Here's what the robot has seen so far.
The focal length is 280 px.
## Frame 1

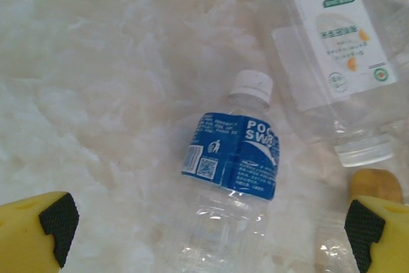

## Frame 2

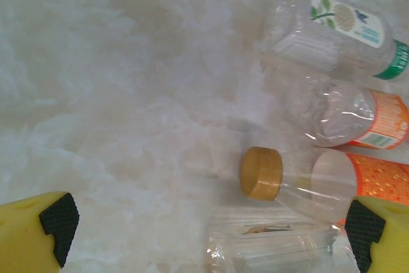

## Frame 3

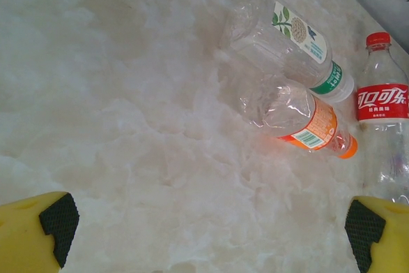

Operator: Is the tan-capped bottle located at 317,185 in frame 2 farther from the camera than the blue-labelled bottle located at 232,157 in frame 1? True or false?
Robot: true
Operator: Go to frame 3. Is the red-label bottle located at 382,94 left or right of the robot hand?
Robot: right
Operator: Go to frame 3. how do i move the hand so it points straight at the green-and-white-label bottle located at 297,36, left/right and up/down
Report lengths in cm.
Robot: 7.8 cm right / 2.1 cm up
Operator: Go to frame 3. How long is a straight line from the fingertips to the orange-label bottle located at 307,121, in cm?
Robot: around 17.5 cm
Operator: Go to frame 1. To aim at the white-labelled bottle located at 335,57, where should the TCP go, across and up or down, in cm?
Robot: 9.7 cm right / 1.4 cm up
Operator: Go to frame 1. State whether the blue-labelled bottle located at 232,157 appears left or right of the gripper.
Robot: right
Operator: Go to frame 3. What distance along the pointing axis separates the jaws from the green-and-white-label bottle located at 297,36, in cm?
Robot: around 18.3 cm
